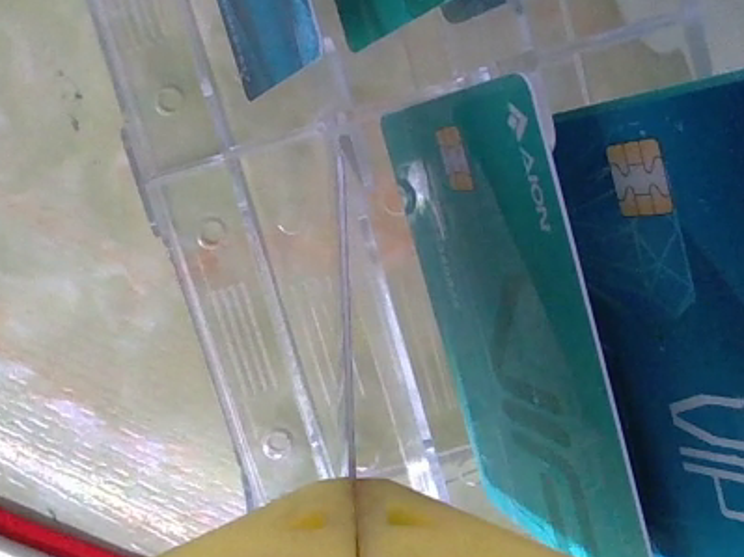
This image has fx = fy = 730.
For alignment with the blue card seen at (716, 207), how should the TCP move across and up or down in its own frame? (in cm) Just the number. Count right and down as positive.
[4.8, -3.5]

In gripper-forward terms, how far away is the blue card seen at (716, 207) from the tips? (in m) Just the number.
0.019

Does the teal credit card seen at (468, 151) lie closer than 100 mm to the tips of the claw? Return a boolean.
true

